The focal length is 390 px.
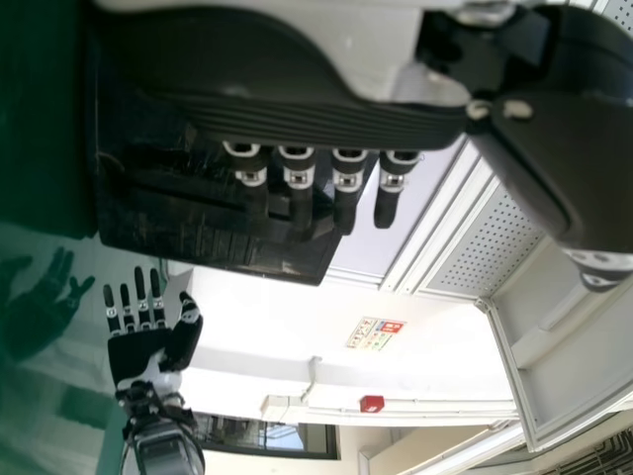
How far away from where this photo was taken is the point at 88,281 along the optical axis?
34.2cm

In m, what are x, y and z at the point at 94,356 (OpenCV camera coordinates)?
(-0.264, 0.146, 0.379)

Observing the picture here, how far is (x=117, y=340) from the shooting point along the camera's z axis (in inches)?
13.71

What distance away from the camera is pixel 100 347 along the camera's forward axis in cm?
39.5

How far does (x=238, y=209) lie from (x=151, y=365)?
0.175 m

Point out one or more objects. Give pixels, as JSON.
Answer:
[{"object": "oven", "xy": [199, 219]}]

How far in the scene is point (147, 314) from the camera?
384 mm

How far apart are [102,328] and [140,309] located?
0.070 meters

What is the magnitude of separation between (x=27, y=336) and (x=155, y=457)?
5.38 inches

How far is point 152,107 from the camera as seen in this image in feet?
0.819

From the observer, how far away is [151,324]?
0.377 m

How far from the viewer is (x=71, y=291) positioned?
0.302 m

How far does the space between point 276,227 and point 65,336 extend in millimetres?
222

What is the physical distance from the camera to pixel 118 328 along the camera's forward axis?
36.1cm

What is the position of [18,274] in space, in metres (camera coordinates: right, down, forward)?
(-0.207, 0.031, 0.210)
